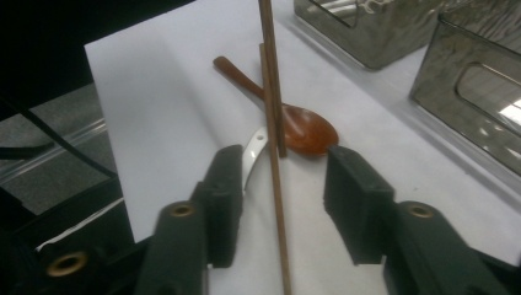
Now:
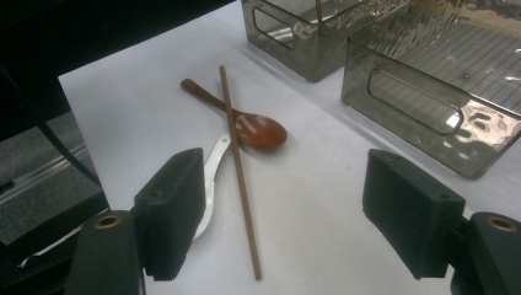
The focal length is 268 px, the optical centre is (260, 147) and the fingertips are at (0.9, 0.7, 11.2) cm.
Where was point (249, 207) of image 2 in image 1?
[284, 225]
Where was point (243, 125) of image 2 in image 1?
[284, 121]
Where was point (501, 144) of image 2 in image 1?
out of view
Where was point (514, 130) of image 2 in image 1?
out of view
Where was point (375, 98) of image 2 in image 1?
[463, 101]
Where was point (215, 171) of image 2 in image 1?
[247, 175]
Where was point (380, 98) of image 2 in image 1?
[470, 102]
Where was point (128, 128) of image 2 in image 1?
[152, 111]
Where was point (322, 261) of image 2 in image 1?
out of view
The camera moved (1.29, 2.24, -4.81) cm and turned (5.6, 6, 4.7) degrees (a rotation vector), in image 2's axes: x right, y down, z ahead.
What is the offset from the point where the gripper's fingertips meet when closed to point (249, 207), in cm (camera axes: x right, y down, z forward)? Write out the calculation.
Same point in image 1: (284, 225)
Lens distortion: small
Without the rotation = (284, 225) rotated by (-5.6, -6, -4.7) degrees = (264, 253)
Parallax in y = 253 − 207 = 46 px
Pixels from centre = 253 − 147 = 106 px
Depth = (focal length × move down − pixels from centre × move ahead) / parallax = (268 × 2.24 − 106 × (-4.81)) / 46 = (600.32 − (-509.86)) / 46 = 1110.18 / 46 = 24.1 cm
Right of the camera = (x − centre x) × depth / focal length = (249 − 260) × 24.1 / 268 = -1.0 cm
Down from the camera = (y − centre y) × depth / focal length = (207 − 147) × 24.1 / 268 = 5.4 cm
From the fingertips = (right, down, depth) − fingertips = (-1.0, 5.4, 24.1) − (0.9, 0.7, 11.2) = (-1.9, 4.7, 12.9) cm
Would closing now pinch that exact spot? no
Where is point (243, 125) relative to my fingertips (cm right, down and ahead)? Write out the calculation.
Same point in image 1: (284, 121)
Lens distortion: small
Without the rotation = (284, 121) rotated by (-5.6, -6, -4.7) degrees = (255, 147)
Parallax in y = 147 − 125 = 22 px
Pixels from centre = 147 − 147 = 0 px
Depth = (focal length × move down − pixels from centre × move ahead) / parallax = (268 × 2.24 − 0 × (-4.81)) / 22 = (600.32 − 0) / 22 = 600.32 / 22 = 27.3 cm
Right of the camera = (x − centre x) × depth / focal length = (243 − 260) × 27.3 / 268 = -1.7 cm
Down from the camera = (y − centre y) × depth / focal length = (125 − 147) × 27.3 / 268 = -2.2 cm
From the fingertips = (right, down, depth) − fingertips = (-1.7, -2.2, 27.3) − (0.9, 0.7, 11.2) = (-2.6, -2.9, 16.1) cm
Would closing now pinch that exact spot? no
